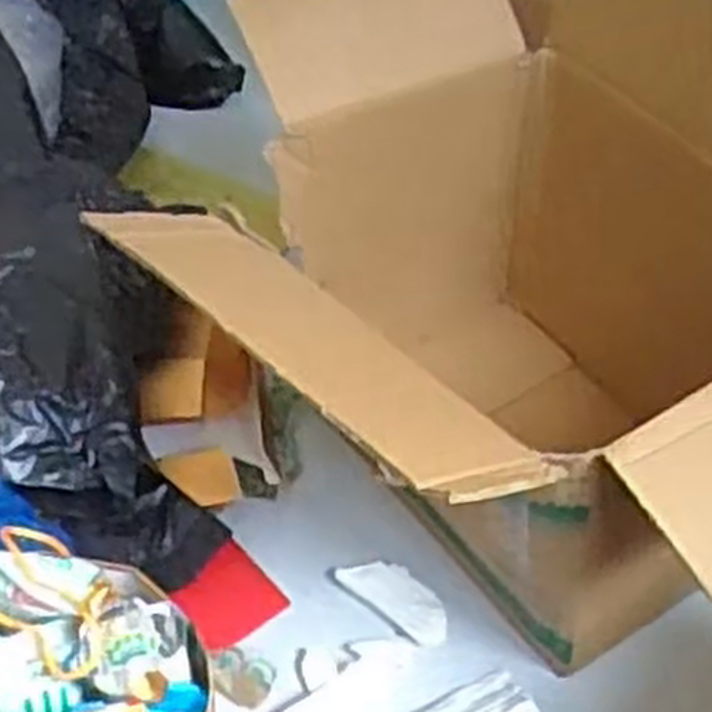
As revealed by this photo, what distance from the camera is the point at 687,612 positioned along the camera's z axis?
0.936 metres

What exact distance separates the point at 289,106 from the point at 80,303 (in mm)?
244

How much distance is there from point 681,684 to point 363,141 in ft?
1.738

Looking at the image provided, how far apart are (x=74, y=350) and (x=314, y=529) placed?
271 millimetres

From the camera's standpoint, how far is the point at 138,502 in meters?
0.994

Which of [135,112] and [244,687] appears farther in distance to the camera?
[135,112]

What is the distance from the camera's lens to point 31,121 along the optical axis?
118.6 cm

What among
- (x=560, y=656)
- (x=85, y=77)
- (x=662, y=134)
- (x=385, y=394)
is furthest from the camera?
(x=85, y=77)

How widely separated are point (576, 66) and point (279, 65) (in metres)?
0.279

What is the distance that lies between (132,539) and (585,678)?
393 mm

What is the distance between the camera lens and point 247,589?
1028 millimetres

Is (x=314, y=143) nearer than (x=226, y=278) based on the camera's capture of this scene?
No

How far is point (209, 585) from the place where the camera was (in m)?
1.034

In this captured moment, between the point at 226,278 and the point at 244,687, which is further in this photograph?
the point at 244,687

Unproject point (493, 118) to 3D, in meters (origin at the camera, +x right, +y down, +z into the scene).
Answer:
(0.125, -0.213, 1.082)

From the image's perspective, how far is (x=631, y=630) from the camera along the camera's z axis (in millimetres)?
938

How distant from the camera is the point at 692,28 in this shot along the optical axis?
97.8cm

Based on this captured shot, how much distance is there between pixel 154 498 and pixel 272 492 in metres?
0.133

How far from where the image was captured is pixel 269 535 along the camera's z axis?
108.2cm

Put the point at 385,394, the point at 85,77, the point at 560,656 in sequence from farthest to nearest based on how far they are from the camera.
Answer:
the point at 85,77
the point at 560,656
the point at 385,394

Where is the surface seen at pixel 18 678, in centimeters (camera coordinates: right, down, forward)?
(-19.9, 19.0, 67.9)

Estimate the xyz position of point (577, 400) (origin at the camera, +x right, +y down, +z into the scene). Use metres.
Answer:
(0.229, 0.046, 1.205)

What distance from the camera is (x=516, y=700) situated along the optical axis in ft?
2.941
